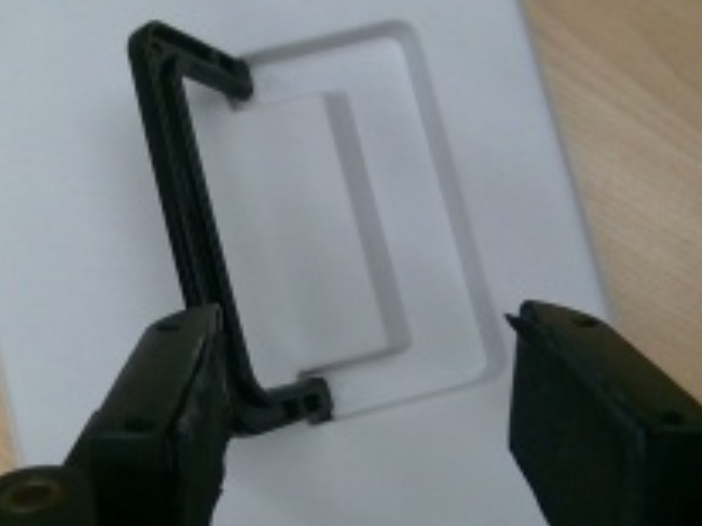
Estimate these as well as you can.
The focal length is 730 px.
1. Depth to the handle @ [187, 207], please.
171 mm or so.
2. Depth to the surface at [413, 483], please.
202 mm or so.
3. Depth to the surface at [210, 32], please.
219 mm or so.
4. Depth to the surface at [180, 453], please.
71 mm or so.
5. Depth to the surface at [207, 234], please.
172 mm or so.
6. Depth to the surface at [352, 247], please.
212 mm or so.
